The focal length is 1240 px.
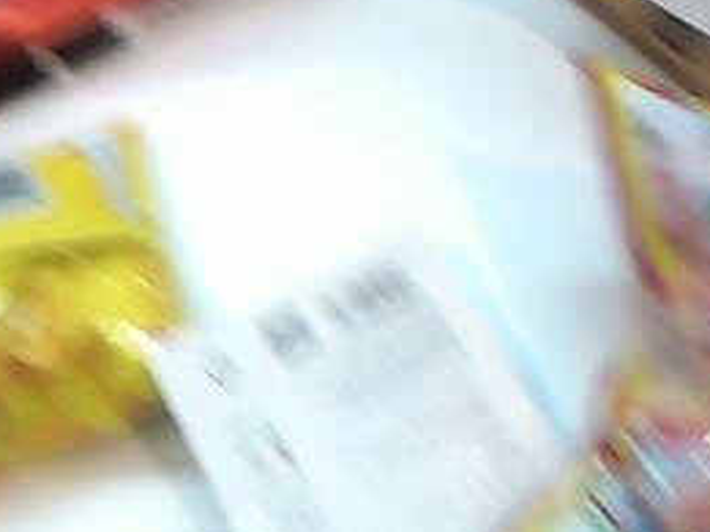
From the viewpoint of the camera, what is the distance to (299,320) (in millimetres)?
414

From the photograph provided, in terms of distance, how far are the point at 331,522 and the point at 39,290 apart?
12.2 centimetres

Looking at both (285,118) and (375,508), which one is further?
(285,118)

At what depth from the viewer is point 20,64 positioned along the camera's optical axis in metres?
0.499

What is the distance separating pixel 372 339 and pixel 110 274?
9.2cm

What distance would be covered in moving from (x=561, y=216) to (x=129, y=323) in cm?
16.5

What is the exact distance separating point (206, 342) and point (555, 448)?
11.8 centimetres

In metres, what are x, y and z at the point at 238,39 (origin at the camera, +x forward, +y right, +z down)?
(0.511, -0.048, -0.095)

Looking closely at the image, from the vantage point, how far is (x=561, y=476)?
15.79 inches

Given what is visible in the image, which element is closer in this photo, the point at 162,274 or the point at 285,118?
the point at 162,274

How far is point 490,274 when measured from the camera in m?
0.455

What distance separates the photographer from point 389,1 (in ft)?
1.697

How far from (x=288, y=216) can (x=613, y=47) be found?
0.490ft

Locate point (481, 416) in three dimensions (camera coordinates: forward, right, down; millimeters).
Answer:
(408, 41, 49)

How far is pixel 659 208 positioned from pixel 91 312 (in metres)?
0.184

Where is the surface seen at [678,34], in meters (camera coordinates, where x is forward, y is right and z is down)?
(0.456, 0.118, -0.085)

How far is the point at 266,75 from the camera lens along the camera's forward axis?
1.649 feet

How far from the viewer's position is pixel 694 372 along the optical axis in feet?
1.173

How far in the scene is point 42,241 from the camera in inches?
16.39

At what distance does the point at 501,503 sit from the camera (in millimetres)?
397
